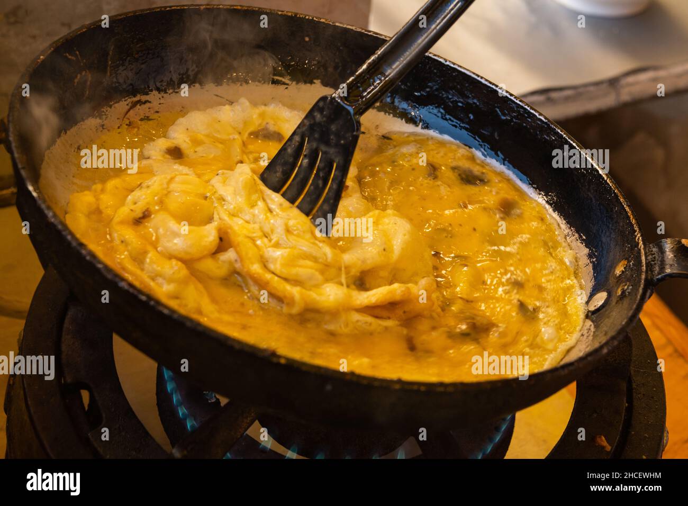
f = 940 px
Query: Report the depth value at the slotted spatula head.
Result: The slotted spatula head sits about 49.8 cm away.
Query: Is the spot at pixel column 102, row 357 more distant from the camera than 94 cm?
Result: no
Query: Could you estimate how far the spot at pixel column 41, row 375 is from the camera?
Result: Roughly 46.2 cm from the viewpoint.
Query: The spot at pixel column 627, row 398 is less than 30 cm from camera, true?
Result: no
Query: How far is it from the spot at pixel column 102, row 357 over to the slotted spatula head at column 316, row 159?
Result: Roughly 15.2 cm.
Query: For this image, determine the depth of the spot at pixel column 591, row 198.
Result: Maybe 52.9 cm.
